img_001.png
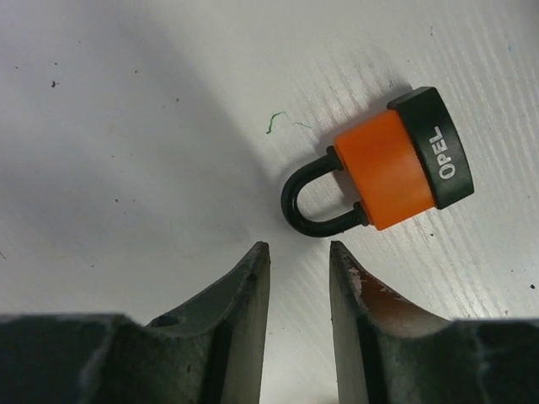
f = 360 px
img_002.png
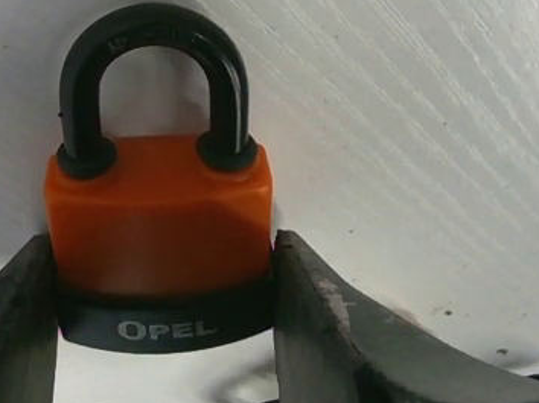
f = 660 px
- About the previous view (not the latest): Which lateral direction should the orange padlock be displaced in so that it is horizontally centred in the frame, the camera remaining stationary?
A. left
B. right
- A
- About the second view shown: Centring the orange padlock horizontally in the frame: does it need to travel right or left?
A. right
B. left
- A
